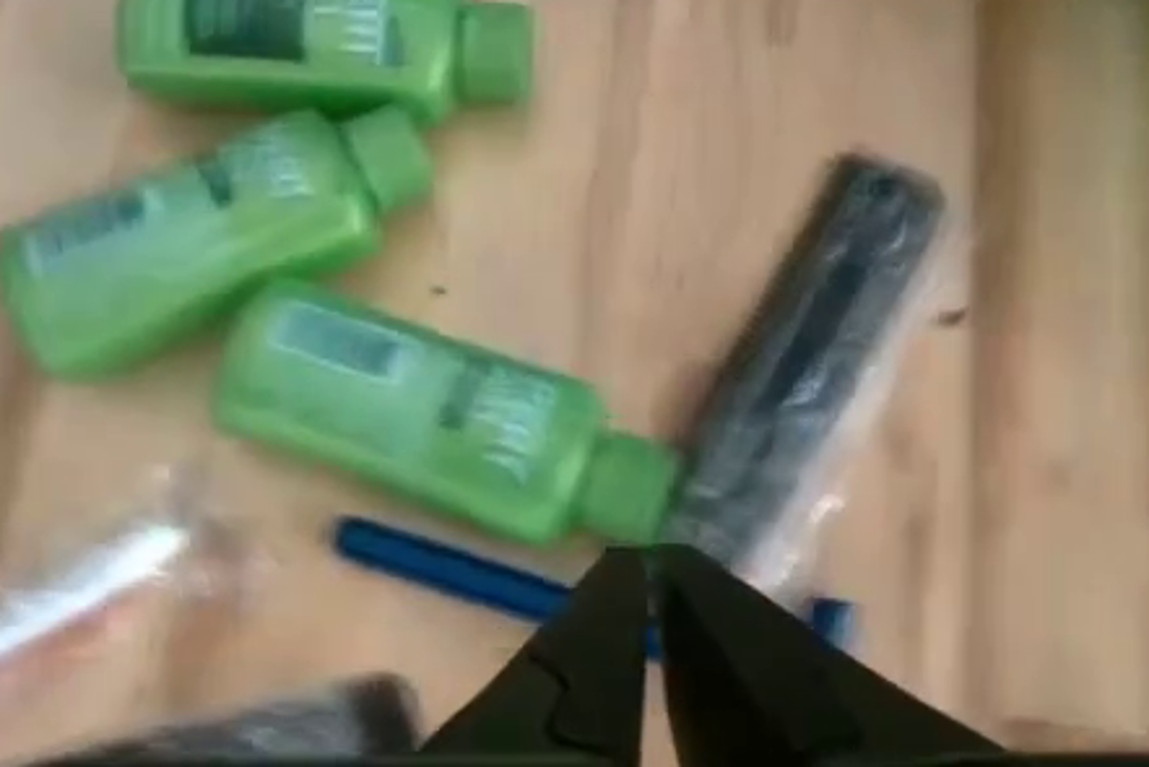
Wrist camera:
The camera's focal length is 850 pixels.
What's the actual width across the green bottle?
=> Around 1.4 inches
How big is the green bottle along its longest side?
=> Around 3.9 inches
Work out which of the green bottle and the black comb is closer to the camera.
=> The green bottle
